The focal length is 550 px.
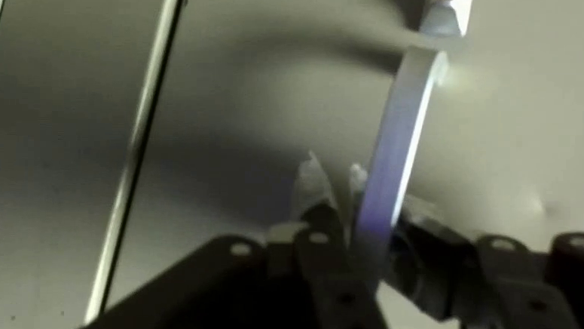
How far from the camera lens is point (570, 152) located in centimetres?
17.7

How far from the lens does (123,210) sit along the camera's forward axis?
0.215m

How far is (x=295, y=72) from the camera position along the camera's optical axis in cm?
20.0

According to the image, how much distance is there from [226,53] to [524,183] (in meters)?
0.111

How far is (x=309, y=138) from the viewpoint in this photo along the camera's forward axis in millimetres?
197

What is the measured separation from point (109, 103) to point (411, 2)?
0.393 feet

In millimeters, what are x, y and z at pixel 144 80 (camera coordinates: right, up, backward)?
(-58, 33, -213)

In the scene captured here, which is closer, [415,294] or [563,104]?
[415,294]

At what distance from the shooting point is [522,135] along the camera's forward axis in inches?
7.10

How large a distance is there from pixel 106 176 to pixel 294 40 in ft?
0.297

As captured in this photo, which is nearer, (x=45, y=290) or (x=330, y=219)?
(x=330, y=219)

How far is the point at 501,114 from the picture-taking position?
0.598ft

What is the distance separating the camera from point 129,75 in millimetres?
215

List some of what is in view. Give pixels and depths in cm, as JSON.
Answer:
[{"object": "silver handle", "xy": [399, 127], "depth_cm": 15.0}]

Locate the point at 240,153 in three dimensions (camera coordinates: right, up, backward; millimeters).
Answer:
(-20, 4, -204)

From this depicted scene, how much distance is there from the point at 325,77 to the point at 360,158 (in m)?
0.031

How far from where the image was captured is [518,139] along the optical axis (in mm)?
181

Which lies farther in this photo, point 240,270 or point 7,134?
point 7,134
